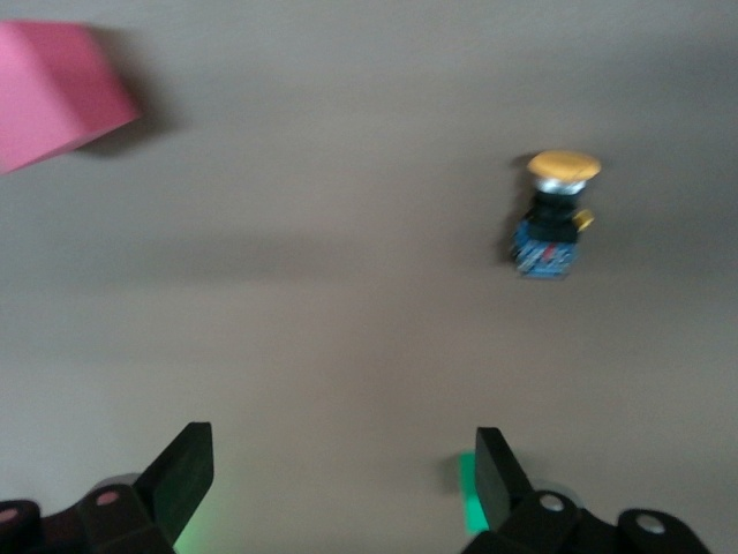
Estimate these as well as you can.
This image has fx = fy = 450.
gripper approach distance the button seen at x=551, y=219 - 13 centimetres
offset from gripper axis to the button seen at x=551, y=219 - 12 centimetres right, 9 centimetres up
